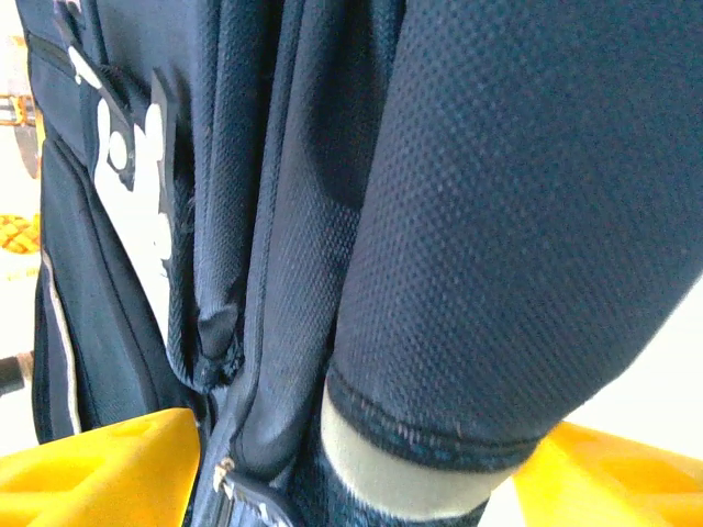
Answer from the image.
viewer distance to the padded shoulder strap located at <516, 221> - 4.9 cm
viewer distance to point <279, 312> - 8.3 cm
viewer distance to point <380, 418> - 6.2 cm
